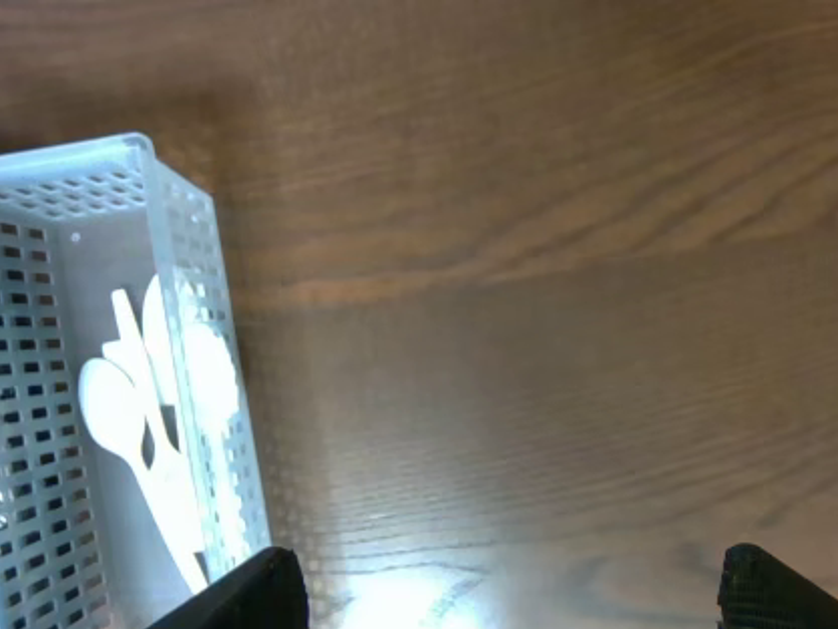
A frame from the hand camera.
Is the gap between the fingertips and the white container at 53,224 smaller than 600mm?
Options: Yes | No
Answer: Yes
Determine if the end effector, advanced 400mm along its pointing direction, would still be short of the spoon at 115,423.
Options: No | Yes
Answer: No
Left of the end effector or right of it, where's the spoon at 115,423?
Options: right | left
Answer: left
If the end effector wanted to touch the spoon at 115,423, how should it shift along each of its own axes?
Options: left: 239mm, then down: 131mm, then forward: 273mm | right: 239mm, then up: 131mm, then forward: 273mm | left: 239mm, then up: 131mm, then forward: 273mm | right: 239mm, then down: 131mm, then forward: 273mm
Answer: left: 239mm, then down: 131mm, then forward: 273mm
